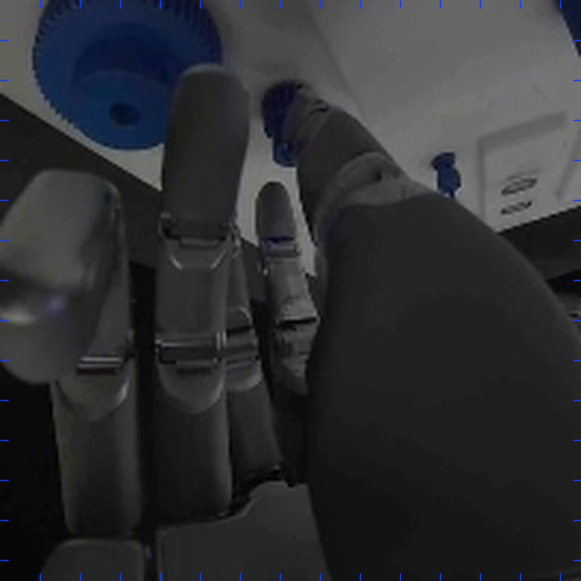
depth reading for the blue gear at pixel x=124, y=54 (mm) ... 100
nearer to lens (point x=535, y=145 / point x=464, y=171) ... point x=535, y=145
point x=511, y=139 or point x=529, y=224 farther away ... point x=529, y=224
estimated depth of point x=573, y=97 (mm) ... 153
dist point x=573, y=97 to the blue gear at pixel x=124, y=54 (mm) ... 198
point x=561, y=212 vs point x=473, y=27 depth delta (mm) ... 201
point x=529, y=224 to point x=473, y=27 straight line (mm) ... 275
